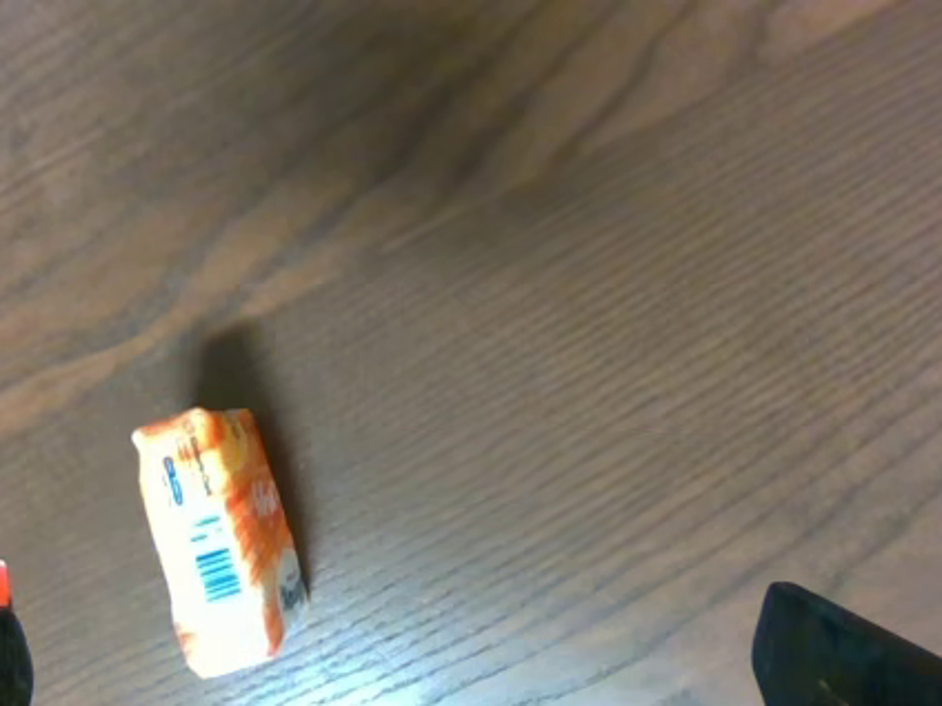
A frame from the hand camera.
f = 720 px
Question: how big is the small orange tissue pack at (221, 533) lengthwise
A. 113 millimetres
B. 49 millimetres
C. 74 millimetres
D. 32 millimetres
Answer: C.

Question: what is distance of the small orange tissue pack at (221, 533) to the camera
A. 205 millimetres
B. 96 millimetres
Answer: A.

